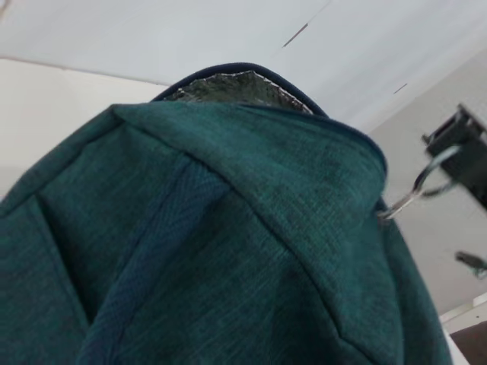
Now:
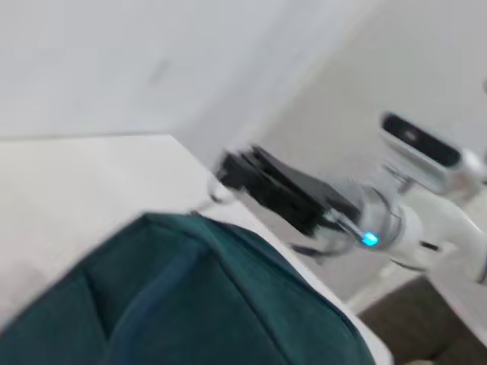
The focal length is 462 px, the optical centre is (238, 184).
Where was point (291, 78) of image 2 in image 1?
[428, 71]
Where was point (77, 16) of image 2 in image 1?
out of view
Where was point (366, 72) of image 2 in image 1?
out of view
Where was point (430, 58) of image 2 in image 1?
out of view
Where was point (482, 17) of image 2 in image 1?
out of view
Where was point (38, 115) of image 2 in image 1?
[172, 60]
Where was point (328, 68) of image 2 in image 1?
[472, 66]
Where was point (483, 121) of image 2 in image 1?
out of view
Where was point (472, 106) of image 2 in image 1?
out of view
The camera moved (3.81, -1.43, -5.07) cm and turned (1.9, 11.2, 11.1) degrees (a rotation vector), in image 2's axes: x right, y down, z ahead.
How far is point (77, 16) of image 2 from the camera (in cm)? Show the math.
Match in image 1: out of view, so can't triangulate
Estimated depth ≈ 46.3 cm
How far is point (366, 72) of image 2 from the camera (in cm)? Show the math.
Match in image 1: out of view, so can't triangulate
Estimated depth ≈ 160.1 cm
